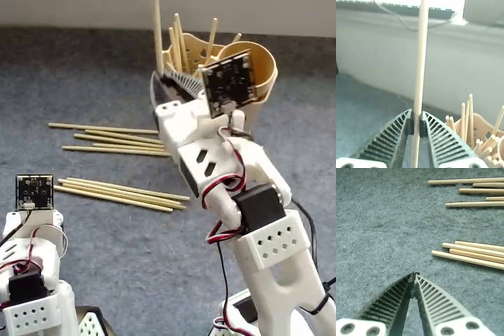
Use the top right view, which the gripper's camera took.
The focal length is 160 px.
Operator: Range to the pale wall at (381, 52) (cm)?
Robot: It's 54.2 centimetres away.
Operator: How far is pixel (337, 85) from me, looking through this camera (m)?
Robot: 0.664 metres from the camera.
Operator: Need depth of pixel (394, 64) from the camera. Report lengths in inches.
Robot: Its depth is about 21.1 inches.
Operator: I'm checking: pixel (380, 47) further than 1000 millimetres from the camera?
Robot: No.
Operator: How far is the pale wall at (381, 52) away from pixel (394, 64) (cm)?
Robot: About 5.9 centimetres, straight-line.
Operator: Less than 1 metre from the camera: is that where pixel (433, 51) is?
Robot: Yes.
